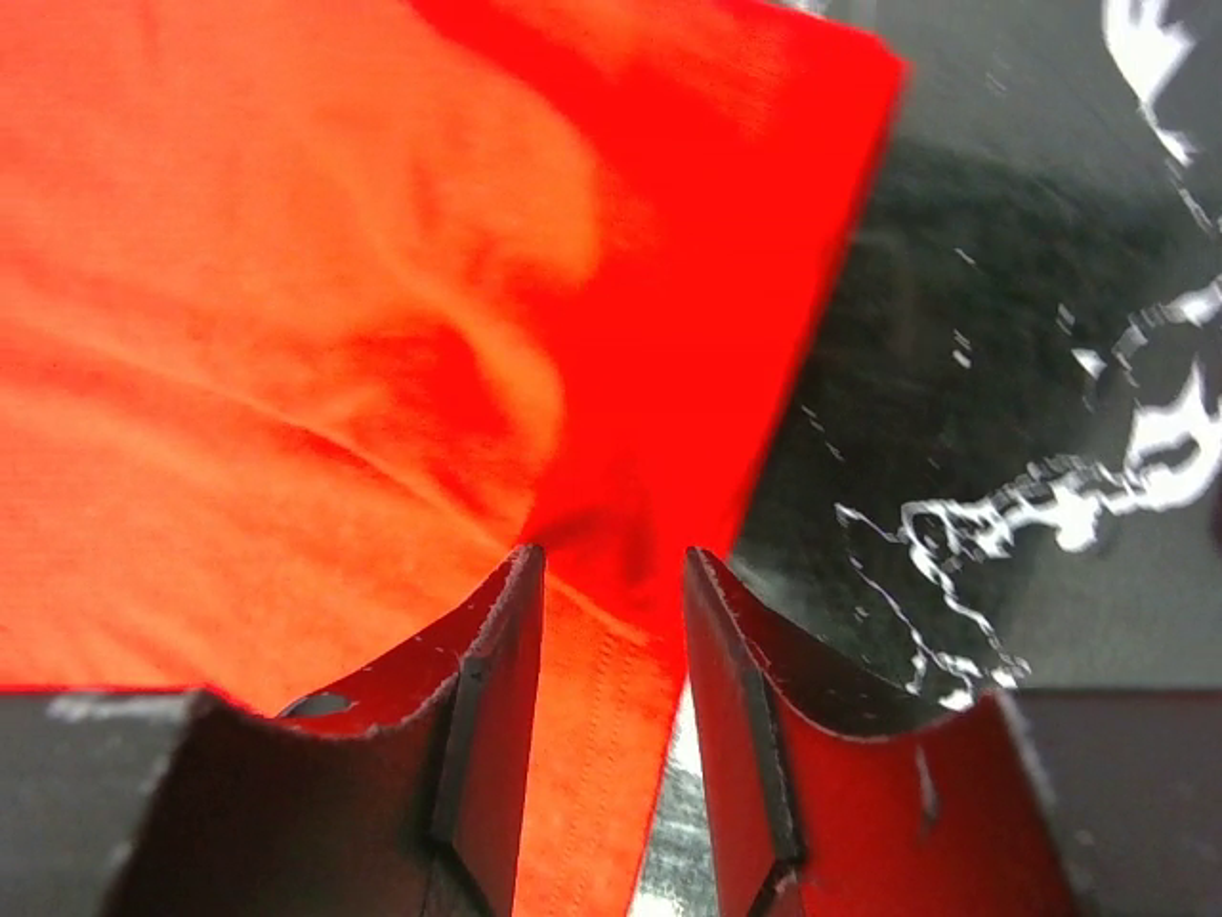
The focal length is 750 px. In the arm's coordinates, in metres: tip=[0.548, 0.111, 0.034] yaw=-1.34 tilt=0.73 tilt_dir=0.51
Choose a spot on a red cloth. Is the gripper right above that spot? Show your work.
Red cloth: at (388, 291)
Spot straight below the gripper: (625, 545)
Offset right in the picture ≈ -0.053 m
Offset up in the picture ≈ 0.055 m
Picture right, in the arm's axes = (cos(yaw), sin(yaw)) = (cos(-1.34), sin(-1.34)) = (0.229, -0.973)
Picture up, in the arm's axes = (-sin(yaw), cos(yaw)) = (0.973, 0.229)
Move = offset right * picture right + offset up * picture up = -0.053 * (0.229, -0.973) + 0.055 * (0.973, 0.229) = (0.041, 0.064) m
New position = tip + move = (0.548, 0.111) + (0.041, 0.064) = (0.589, 0.175) m
Distance to move = sqrt(0.041^2 + 0.064^2) = 0.076 m
Lined up (within 0.02 m)? 0.076 >= 0.02, so no
